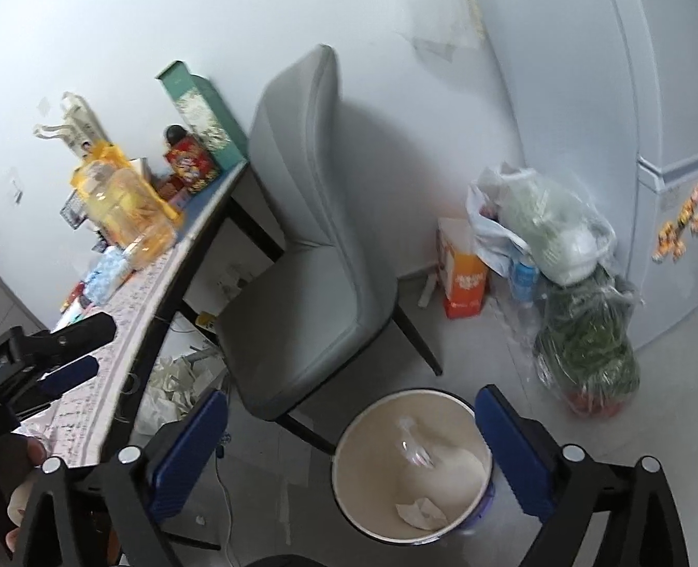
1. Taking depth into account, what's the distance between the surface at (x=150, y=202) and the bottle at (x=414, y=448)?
699 mm
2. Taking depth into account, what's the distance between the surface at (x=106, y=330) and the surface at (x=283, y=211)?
730 mm
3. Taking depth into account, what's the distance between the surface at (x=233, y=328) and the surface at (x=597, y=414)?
945 mm
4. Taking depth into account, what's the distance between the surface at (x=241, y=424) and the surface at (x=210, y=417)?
1215 mm
